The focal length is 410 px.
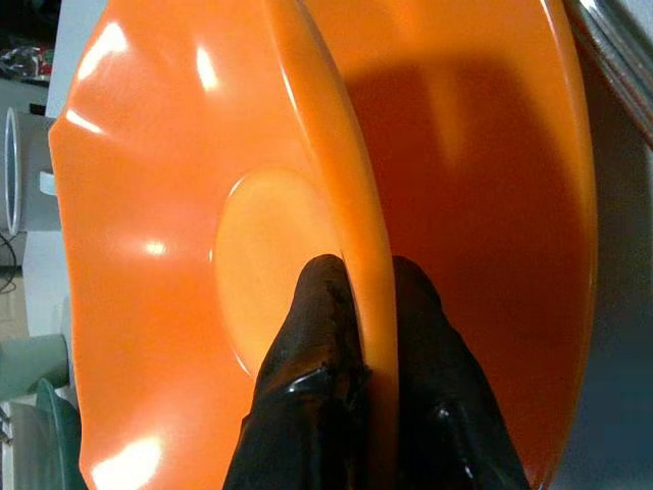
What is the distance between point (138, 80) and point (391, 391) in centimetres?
14.5

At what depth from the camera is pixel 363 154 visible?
2.40 inches

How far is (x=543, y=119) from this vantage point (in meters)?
0.087

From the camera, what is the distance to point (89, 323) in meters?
0.188

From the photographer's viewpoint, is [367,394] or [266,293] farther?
[266,293]

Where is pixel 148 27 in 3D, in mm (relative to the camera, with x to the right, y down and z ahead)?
(-59, -70, 135)

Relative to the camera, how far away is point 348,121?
2.39 inches

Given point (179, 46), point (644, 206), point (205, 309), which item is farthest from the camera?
point (205, 309)

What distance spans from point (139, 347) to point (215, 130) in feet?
0.356

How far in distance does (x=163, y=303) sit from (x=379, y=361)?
152 millimetres

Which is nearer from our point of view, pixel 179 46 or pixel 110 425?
pixel 179 46

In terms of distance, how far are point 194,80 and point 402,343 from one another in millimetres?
117

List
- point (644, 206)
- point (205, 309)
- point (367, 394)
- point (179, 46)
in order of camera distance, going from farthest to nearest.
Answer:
point (205, 309)
point (179, 46)
point (644, 206)
point (367, 394)

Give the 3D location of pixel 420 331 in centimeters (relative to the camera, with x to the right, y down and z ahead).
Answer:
(1.5, 1.4, 6.5)

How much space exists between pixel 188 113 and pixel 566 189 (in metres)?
0.125

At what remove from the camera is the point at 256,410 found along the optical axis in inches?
2.41

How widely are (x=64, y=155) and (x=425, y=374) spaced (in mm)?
183

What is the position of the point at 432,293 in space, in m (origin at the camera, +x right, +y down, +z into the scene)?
(0.019, 0.010, 0.075)

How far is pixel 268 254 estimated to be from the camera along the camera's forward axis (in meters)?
0.146

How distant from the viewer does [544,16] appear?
8.4cm

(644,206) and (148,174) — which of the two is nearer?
(644,206)

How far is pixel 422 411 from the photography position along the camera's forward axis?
5.8 cm

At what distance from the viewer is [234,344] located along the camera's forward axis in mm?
173
